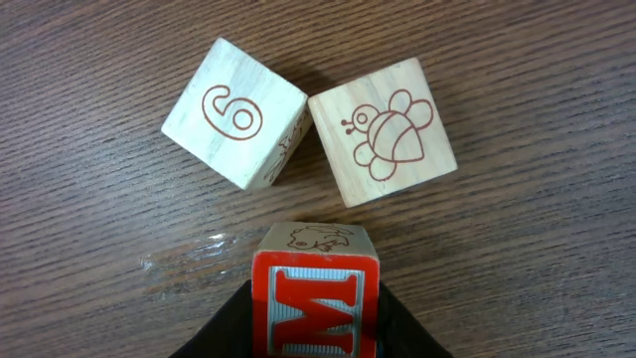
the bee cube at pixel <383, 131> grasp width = 30 mm
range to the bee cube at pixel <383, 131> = 81 mm
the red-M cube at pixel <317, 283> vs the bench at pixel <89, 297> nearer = the red-M cube
